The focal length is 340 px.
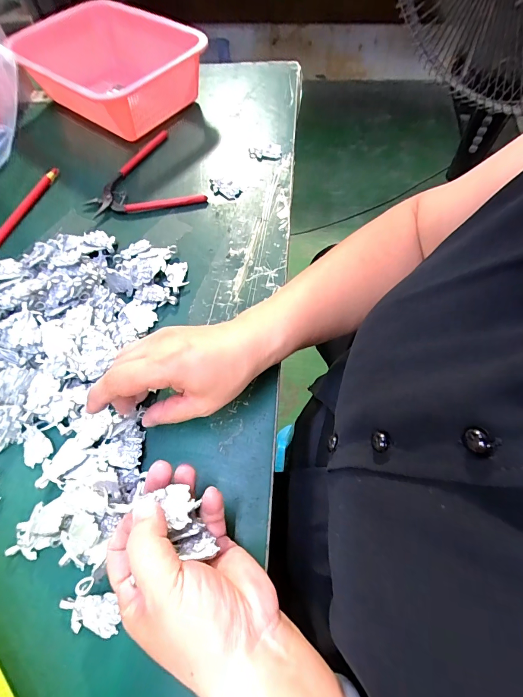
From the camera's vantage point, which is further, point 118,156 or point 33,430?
point 118,156

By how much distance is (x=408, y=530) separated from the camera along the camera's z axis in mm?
143

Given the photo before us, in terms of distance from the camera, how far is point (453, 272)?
0.18 m

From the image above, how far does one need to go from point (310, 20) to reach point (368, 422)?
6.960 feet

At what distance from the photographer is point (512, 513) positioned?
119 millimetres

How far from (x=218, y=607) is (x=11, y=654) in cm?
17.6

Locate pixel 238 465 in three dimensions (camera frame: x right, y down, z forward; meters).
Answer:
(-0.018, 0.095, 0.276)

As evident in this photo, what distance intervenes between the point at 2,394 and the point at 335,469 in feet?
0.92

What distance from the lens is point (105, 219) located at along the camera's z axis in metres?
0.41

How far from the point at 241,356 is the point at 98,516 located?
0.490ft

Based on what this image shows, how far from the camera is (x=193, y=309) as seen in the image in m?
0.35

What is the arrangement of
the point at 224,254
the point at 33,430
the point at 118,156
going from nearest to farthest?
the point at 33,430 → the point at 224,254 → the point at 118,156

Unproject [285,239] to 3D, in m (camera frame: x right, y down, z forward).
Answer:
(0.027, -0.124, 0.386)

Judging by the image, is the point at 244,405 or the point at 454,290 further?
the point at 244,405

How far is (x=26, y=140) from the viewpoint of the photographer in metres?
0.49

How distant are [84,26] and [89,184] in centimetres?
33.7

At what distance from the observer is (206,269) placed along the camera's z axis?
37.4 cm

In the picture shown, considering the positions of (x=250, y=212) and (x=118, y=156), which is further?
(x=118, y=156)

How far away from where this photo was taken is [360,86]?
1.78 meters

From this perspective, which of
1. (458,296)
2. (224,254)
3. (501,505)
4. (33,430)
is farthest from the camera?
(224,254)

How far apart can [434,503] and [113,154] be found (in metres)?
0.54

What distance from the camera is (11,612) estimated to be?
0.24 m

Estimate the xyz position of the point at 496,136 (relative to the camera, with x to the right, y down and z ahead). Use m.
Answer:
(0.393, -0.354, 0.567)
